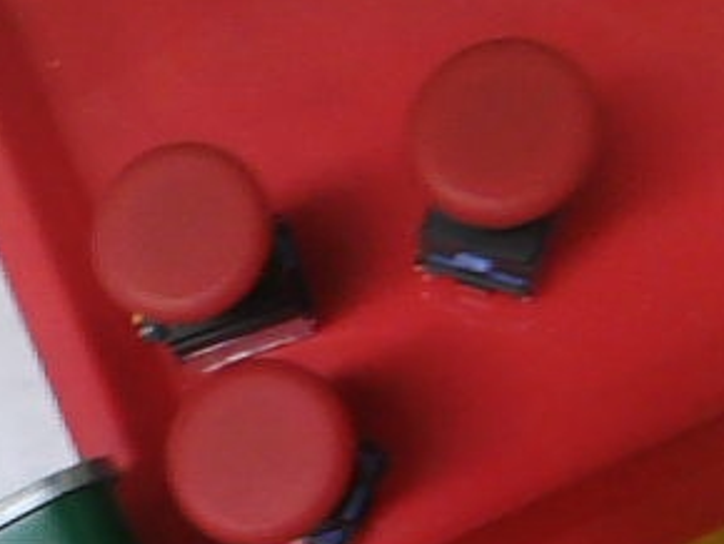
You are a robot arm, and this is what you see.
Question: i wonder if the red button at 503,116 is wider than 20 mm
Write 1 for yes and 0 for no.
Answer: 1

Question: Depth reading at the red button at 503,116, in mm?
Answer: 246 mm

